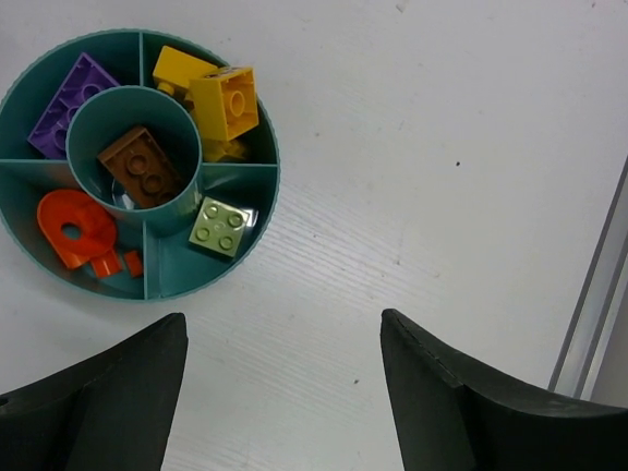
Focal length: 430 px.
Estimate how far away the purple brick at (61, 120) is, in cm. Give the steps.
Physical size ~ 6.1 cm
Edges: (39, 151), (101, 67)
Apparent size = sqrt((101 - 39)**2 + (151 - 67)**2) = 104 px
Distance from the camera = focal length * physical size / apparent size = 430 * 6.1 / 104 = 25.2 cm
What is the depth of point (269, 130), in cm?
24.4
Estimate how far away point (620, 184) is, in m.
0.421
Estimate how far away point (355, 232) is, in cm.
35.4
